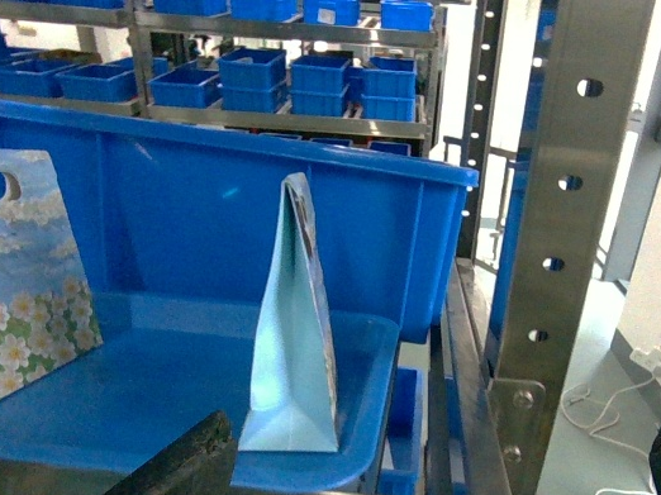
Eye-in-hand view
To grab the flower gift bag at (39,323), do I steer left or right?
Left
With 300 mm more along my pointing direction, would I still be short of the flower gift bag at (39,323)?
No
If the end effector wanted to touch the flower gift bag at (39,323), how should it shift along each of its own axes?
Left: 269 mm, down: 118 mm and forward: 227 mm
